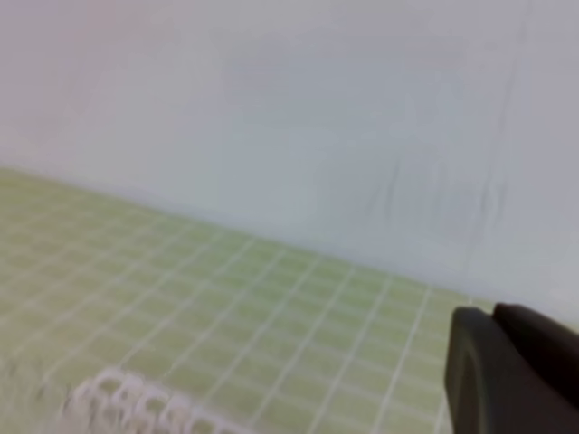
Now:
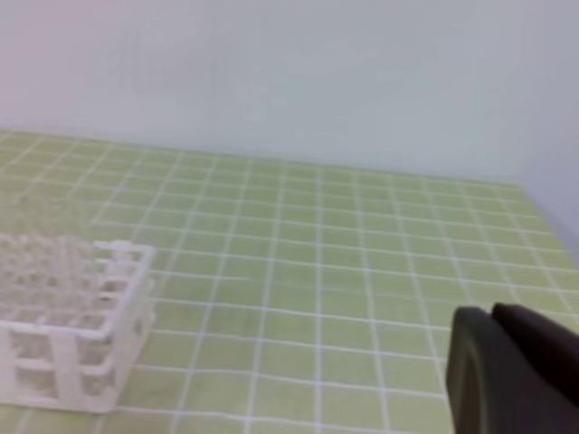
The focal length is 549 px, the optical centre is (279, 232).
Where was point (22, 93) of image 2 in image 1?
[274, 204]
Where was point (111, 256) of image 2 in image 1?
out of view
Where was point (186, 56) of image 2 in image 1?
[458, 189]
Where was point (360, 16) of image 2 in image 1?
out of view
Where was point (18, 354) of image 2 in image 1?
out of view
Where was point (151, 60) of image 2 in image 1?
[415, 188]
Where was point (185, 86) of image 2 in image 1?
[450, 219]
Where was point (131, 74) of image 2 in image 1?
[390, 200]
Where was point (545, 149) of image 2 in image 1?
out of view
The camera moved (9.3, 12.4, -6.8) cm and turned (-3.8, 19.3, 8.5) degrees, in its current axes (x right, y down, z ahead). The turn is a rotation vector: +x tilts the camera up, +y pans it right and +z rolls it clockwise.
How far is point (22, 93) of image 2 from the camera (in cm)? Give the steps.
Match in image 1: (274, 204)
Lens distortion: small
With the camera's turn undone = (274, 204) rotated by (3.8, -19.3, -8.5) degrees = (74, 180)
Shift in y = 180 - 93 = 87 px
Pixels from centre = 180 - 232 = -52 px
Depth = (focal length × move down - pixels from centre × move ahead) / shift = (549 × 12.4 - (-52) × (-6.8)) / 87 = (6807.6 - 353.6) / 87 = 6454 / 87 = 74.2 cm
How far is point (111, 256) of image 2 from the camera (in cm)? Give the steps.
Match in image 1: out of view, so can't triangulate
Estimated depth ≈ 40.7 cm
